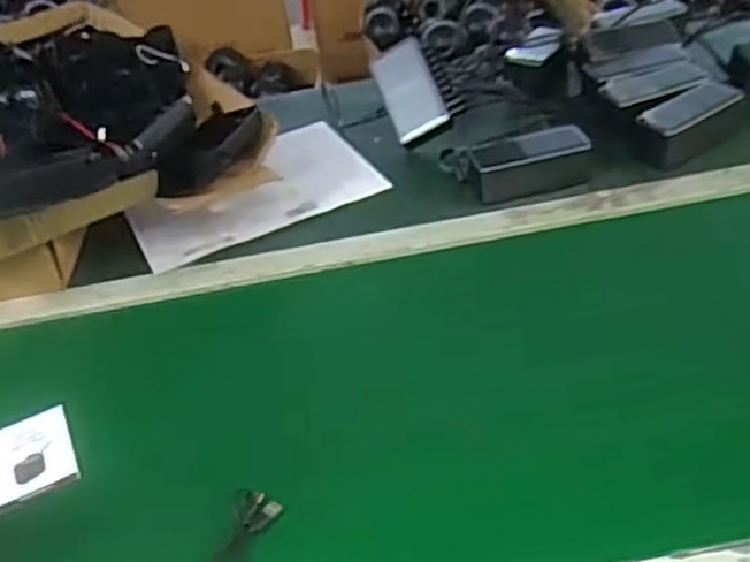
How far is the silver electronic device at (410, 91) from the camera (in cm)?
102.1
